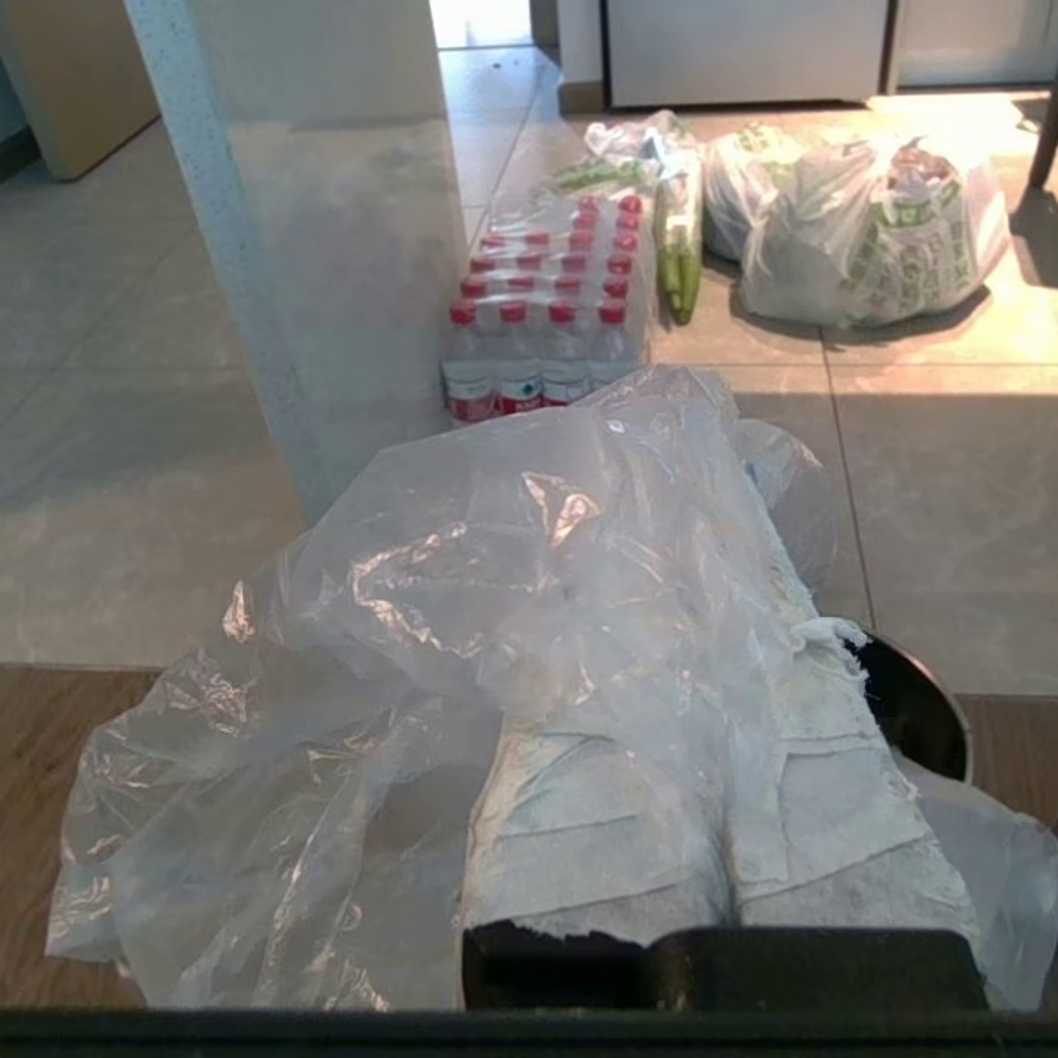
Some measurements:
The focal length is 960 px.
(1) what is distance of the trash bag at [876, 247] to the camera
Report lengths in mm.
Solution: Approximately 1363mm.
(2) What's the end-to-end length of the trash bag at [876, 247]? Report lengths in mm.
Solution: Approximately 378mm.
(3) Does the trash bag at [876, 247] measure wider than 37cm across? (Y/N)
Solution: N.
